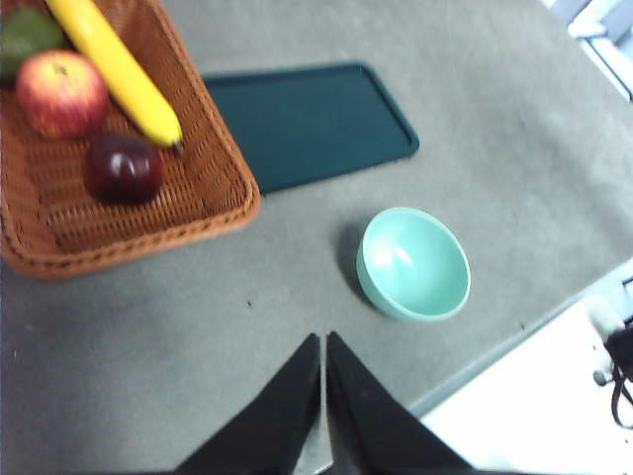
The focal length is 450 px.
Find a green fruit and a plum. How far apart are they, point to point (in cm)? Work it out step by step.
Green fruit: pixel (28, 36), depth ~ 38.8 cm
Plum: pixel (122, 169), depth ~ 35.5 cm
Offset in the image plane ~ 15.6 cm
Depth offset = 38.8 - 35.5 = 3.3 cm
Straight-line distance = sqrt(offset in the image plane**2 + depth offset**2) = sqrt(15.6**2 + 3.3**2) = 15.9 cm
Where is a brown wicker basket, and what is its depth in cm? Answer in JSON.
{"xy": [213, 188], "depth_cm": 42.5}
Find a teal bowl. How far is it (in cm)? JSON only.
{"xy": [413, 264], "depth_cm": 50.0}
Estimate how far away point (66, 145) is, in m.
0.410
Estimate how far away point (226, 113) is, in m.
0.510
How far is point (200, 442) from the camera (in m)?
0.348
